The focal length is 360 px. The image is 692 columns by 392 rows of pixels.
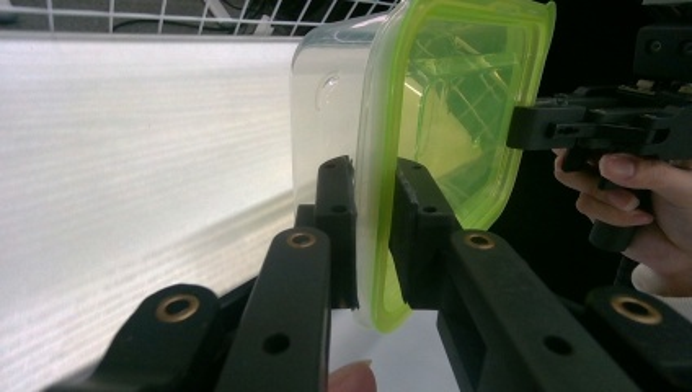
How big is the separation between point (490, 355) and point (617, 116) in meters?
0.192

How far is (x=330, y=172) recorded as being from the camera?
107mm

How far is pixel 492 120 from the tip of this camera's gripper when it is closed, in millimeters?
122

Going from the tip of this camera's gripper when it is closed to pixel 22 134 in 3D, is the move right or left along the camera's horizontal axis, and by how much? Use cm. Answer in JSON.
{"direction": "left", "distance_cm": 14.9}

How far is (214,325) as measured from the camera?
0.191ft

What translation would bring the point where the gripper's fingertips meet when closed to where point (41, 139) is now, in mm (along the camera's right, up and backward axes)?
(-146, 22, -55)

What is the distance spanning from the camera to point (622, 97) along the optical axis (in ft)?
0.731

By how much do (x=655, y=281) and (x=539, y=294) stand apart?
0.271 meters

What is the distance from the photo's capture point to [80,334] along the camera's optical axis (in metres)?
0.164

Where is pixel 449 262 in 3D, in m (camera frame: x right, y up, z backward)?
(0.023, -0.014, -0.078)

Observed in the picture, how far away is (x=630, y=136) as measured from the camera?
7.19 inches

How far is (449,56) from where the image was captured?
0.172 metres

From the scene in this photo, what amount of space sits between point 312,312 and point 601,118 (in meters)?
0.205

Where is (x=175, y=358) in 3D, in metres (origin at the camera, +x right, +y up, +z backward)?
(-0.024, -0.023, -0.050)

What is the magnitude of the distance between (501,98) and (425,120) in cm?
4.5

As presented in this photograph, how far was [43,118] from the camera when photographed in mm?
163

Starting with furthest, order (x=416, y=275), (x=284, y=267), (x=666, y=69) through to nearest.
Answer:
(x=666, y=69), (x=416, y=275), (x=284, y=267)

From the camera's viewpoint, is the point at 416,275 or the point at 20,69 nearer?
the point at 416,275

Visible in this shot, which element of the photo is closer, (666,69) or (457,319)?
(457,319)

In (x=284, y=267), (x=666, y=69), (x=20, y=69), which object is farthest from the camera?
(x=666, y=69)

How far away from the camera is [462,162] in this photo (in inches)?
7.96

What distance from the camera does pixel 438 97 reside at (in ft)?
0.598

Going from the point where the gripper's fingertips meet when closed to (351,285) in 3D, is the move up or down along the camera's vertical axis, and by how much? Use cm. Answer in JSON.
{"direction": "down", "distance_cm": 2.6}

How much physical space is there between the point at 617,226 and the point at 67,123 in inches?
12.91

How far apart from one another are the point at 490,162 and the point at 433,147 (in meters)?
0.039

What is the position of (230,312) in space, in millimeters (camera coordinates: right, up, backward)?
(-22, -22, -66)
